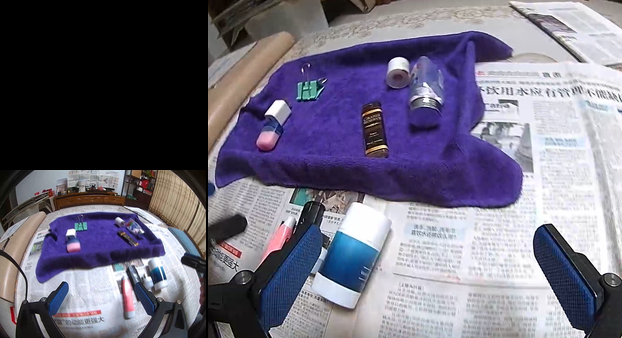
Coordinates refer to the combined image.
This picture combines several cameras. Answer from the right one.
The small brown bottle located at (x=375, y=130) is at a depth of 9.9 in.
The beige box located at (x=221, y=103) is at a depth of 15.1 in.
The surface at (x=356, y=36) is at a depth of 17.9 in.
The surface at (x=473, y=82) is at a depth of 9.0 in.
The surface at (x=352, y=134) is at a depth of 10.6 in.
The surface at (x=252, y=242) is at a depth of 8.7 in.
